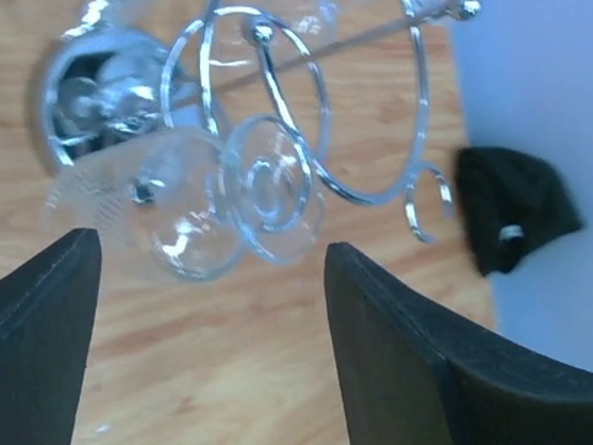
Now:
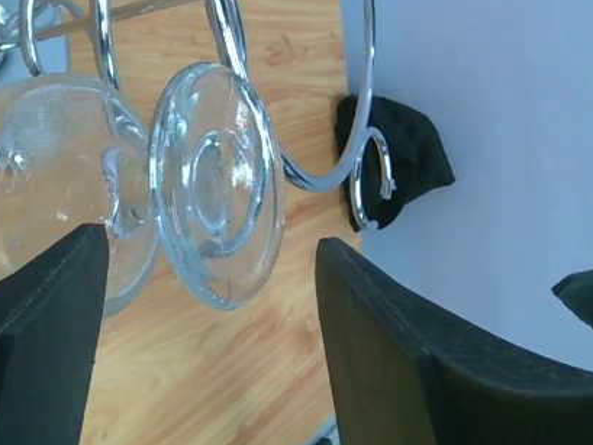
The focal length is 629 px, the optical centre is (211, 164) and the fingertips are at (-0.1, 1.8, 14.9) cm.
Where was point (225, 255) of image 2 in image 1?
[273, 233]
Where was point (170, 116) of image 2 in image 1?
[234, 149]
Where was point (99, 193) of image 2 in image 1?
[204, 203]
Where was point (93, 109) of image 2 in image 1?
[202, 149]
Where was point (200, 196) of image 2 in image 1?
[257, 197]
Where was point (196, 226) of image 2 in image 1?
[253, 215]
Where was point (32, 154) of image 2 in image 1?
[165, 183]
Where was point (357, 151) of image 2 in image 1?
[408, 177]
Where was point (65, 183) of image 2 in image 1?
[185, 200]
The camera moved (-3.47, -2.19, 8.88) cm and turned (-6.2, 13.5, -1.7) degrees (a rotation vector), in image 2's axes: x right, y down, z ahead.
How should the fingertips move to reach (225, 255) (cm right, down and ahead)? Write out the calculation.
Match in image 1: (273, 233)
Lens distortion: small
Corrected for the turn = (273, 233) rotated by (6.2, -13.5, 1.7) degrees = (123, 164)
Shift in x = 123 - 225 = -102 px
Pixels from centre = 123 - 211 = -88 px
Depth = (focal length · move right - pixels from centre · move ahead) / shift = (629 · (-3.47) - (-88) · 8.88) / (-102) = (-2182.63 - (-781.44)) / (-102) = -1401.19 / (-102) = 13.7 cm
Right of the camera = (x - centre x) · depth / focal length = (225 - 211) · 13.7 / 629 = 0.3 cm
Down from the camera = (y - centre y) · depth / focal length = (255 - 164) · 13.7 / 629 = 2.0 cm
Offset = (right, down, depth) - fingertips = (0.3, 2.0, 13.7) - (-0.1, 1.8, 14.9) = (0.4, 0.2, -1.2) cm
Would closing now pinch that exact spot? yes
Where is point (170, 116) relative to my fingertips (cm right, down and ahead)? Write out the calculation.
Match in image 1: (234, 149)
Lens distortion: small
Corrected for the turn = (234, 149) rotated by (6.2, -13.5, 1.7) degrees = (85, 78)
Shift in x = 85 - 170 = -85 px
Pixels from centre = 85 - 211 = -126 px
Depth = (focal length · move right - pixels from centre · move ahead) / shift = (629 · (-3.47) - (-126) · 8.88) / (-85) = (-2182.63 - (-1118.88)) / (-85) = -1063.75 / (-85) = 12.5 cm
Right of the camera = (x - centre x) · depth / focal length = (170 - 211) · 12.5 / 629 = -0.8 cm
Down from the camera = (y - centre y) · depth / focal length = (116 - 164) · 12.5 / 629 = -1.0 cm
Offset = (right, down, depth) - fingertips = (-0.8, -1.0, 12.5) - (-0.1, 1.8, 14.9) = (-0.7, -2.8, -2.4) cm
Would closing now pinch that exact spot? no
